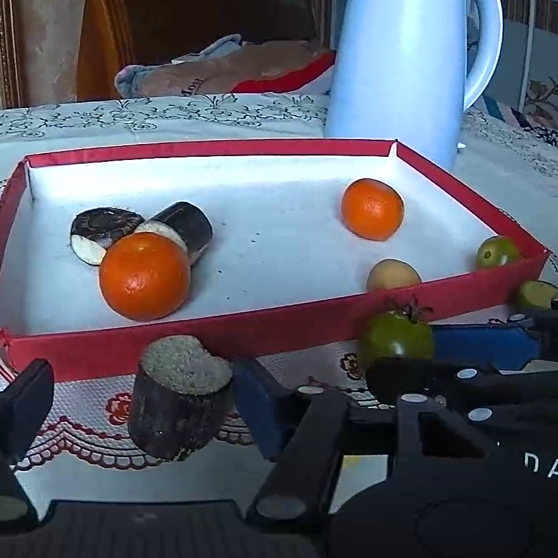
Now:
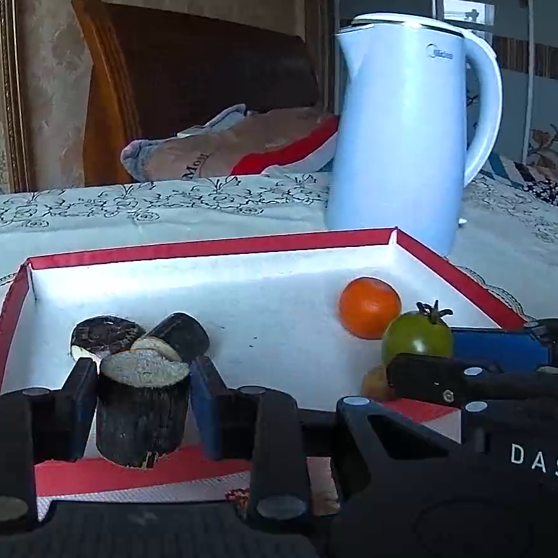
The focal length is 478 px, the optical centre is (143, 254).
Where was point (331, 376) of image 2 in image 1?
[333, 272]
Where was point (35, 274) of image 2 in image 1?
[33, 172]
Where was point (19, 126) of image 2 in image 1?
[12, 51]
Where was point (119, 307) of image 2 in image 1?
[118, 204]
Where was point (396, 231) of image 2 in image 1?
[396, 143]
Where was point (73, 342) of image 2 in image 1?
[74, 231]
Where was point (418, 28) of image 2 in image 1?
out of view
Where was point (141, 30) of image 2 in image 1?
out of view
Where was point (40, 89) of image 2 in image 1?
[33, 15]
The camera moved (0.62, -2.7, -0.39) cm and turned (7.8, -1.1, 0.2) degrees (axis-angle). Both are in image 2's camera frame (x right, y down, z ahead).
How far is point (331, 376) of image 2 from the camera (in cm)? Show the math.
Match in image 1: (333, 272)
Lens distortion: too large to triangulate
Estimated depth ≈ 25.9 cm
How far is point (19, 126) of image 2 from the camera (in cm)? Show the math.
Match in image 1: (12, 51)
Lens distortion: too large to triangulate
Estimated depth ≈ 105.9 cm
